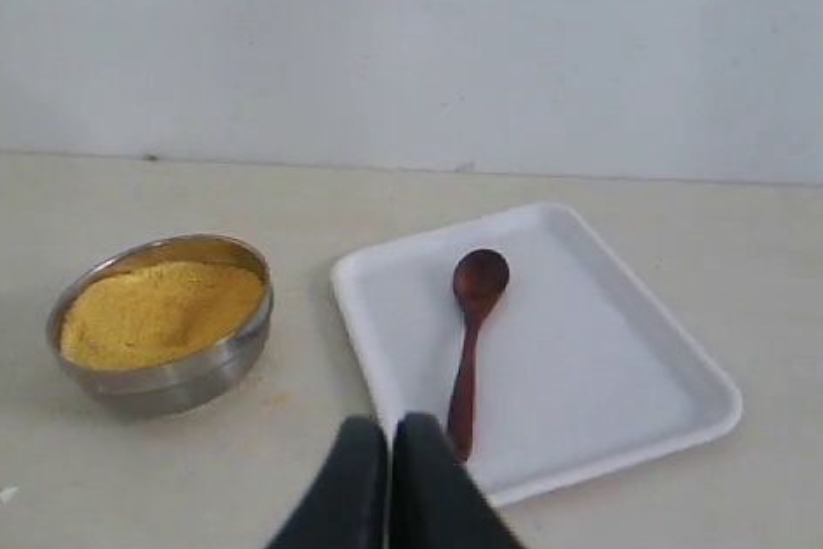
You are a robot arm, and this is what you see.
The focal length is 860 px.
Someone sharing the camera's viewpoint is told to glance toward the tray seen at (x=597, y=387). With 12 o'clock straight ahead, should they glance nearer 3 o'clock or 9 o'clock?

3 o'clock

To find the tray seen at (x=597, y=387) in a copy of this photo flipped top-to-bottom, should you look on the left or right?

Right

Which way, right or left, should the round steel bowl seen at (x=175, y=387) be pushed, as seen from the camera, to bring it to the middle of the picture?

Right

